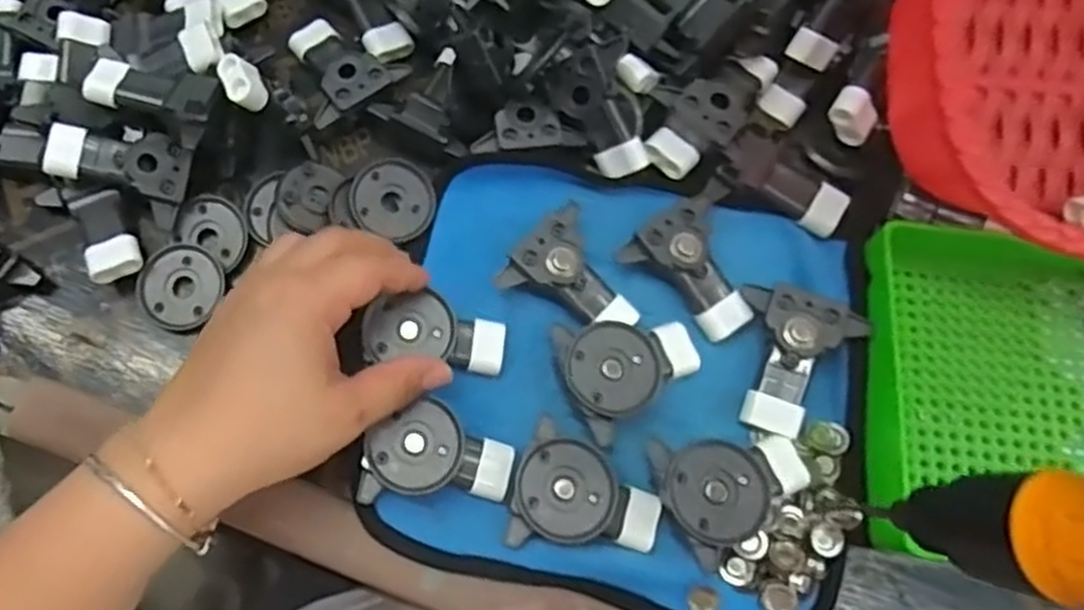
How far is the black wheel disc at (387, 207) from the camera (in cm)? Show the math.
Edge pixels: (348, 201), (436, 201)
Physical size ≈ 4.5 cm
Size in pixels = 436 - 348 = 88 px
Focal length ≈ 780 px
Distance = focal length × physical size / size in pixels = 780 × 4.5 / 88 = 39.9 cm
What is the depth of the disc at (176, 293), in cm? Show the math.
Edge pixels: (204, 249), (156, 322)
Physical size ≈ 4.3 cm
Size in pixels = √((204 - 156)² + (322 - 249)²) = 87 px
Distance = focal length × physical size / size in pixels = 780 × 4.3 / 87 = 38.6 cm
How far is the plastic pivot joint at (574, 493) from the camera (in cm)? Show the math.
Edge pixels: (510, 505), (662, 505)
Physical size ≈ 6.6 cm
Size in pixels = 662 - 510 = 152 px
Distance = focal length × physical size / size in pixels = 780 × 6.6 / 152 = 33.9 cm
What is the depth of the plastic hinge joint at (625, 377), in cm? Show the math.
Edge pixels: (555, 363), (700, 363)
Physical size ≈ 6.7 cm
Size in pixels = 700 - 555 = 145 px
Distance = focal length × physical size / size in pixels = 780 × 6.7 / 145 = 36.0 cm
